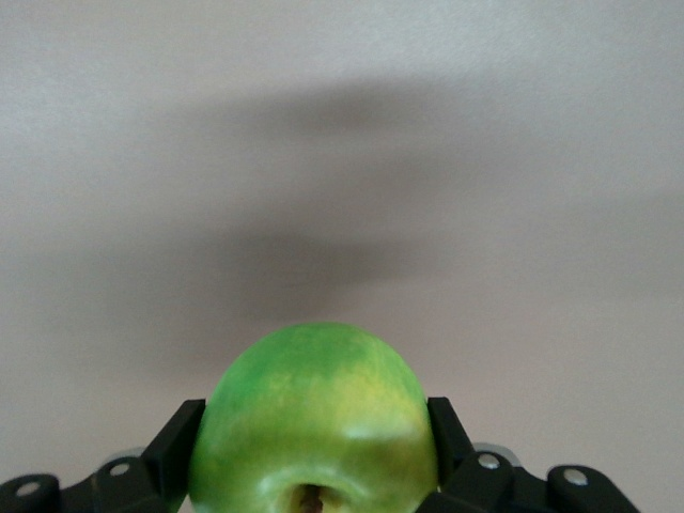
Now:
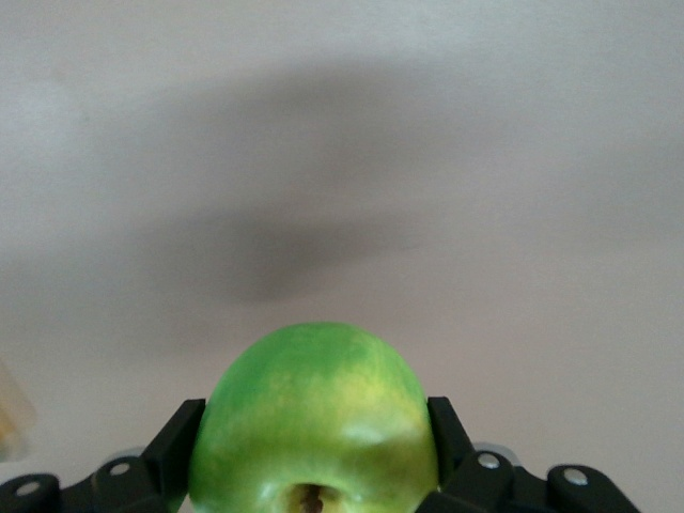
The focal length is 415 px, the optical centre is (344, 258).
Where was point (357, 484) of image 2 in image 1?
moved
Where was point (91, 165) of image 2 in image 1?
out of view
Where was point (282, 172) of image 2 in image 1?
[163, 197]
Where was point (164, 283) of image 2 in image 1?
[49, 301]
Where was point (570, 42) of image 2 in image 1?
[452, 85]
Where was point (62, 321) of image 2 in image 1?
out of view
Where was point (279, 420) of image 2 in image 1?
moved
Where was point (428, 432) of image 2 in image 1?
on the gripper
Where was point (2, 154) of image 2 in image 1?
out of view
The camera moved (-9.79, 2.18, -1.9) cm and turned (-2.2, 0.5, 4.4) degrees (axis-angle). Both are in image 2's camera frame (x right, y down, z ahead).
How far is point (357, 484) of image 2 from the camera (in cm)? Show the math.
In image 1: it moved, so can't triangulate
Depth ≈ 11.2 cm
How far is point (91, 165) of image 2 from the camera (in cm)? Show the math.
In image 1: out of view, so can't triangulate
Depth ≈ 34.9 cm
